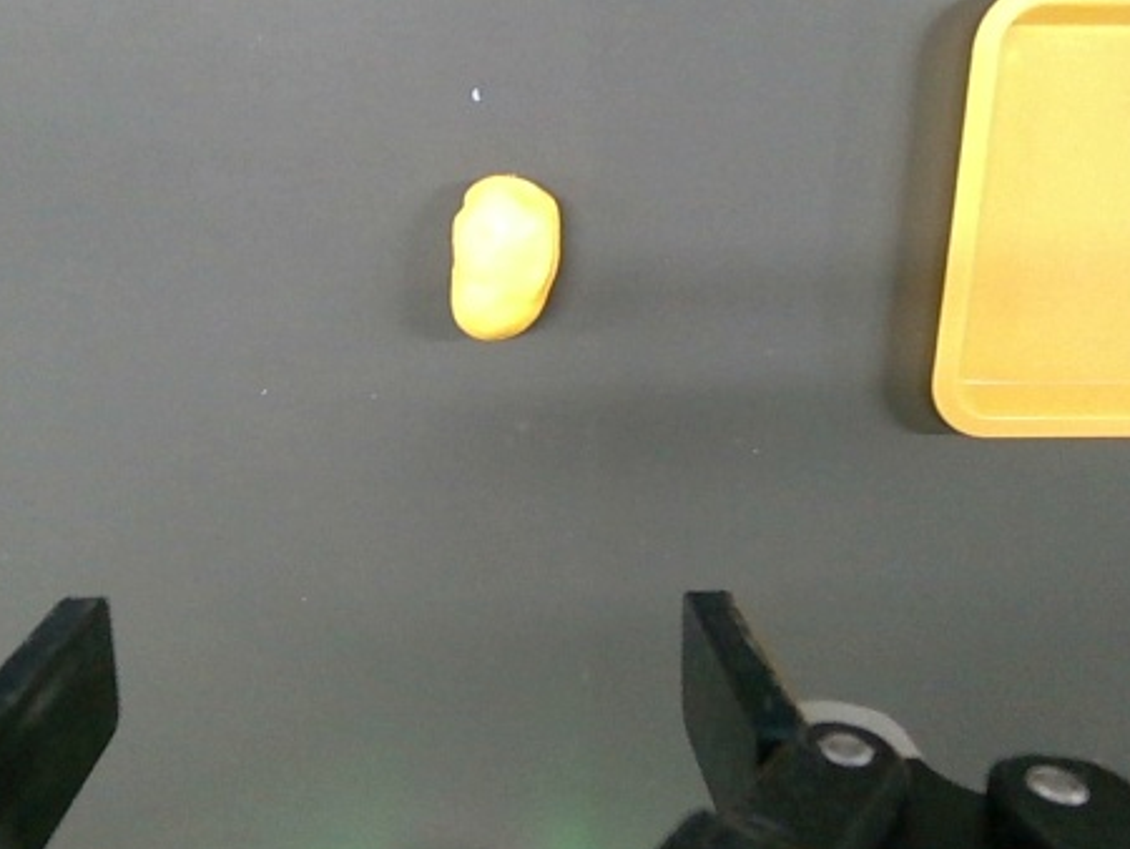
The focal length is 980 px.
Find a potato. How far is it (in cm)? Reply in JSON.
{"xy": [503, 257], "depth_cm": 52.3}
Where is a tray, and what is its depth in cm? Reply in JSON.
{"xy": [1108, 405], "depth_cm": 58.7}
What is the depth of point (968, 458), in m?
0.612
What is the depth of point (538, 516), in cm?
62.1
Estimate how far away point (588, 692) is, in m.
0.651
